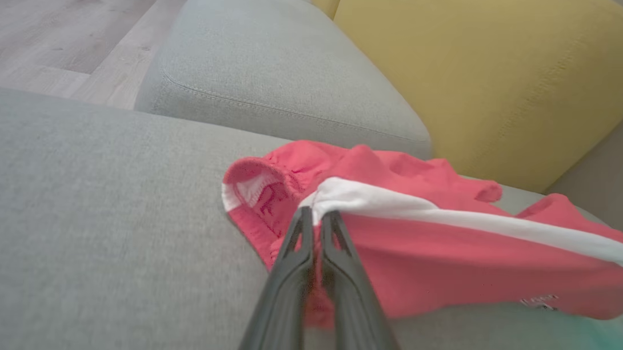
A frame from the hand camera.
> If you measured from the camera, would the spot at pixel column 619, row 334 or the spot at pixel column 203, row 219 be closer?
The spot at pixel column 203, row 219.
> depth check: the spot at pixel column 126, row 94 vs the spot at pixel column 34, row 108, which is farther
The spot at pixel column 126, row 94.
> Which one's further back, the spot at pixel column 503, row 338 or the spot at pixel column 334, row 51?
The spot at pixel column 334, row 51.
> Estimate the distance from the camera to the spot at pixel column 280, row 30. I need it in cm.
67.0 cm.
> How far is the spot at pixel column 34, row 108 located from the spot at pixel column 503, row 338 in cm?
40.2 cm.
